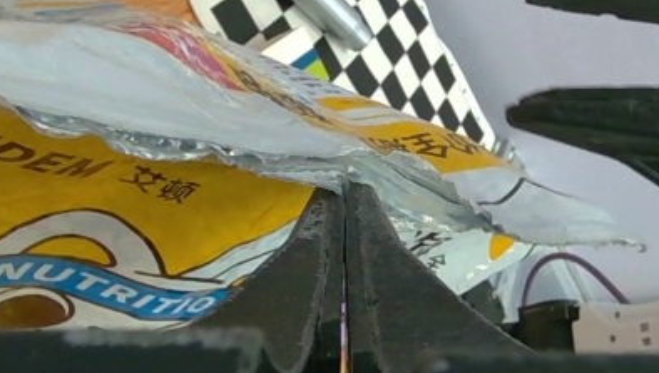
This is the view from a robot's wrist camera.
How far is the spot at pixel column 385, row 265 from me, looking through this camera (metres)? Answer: It's about 0.100 metres away.
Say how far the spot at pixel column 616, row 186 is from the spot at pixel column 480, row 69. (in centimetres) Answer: roughly 22.2 centimetres
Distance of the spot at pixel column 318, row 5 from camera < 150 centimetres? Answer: yes
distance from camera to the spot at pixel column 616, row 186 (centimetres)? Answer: Approximately 87.8 centimetres.
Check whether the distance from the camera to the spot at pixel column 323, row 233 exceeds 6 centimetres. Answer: yes
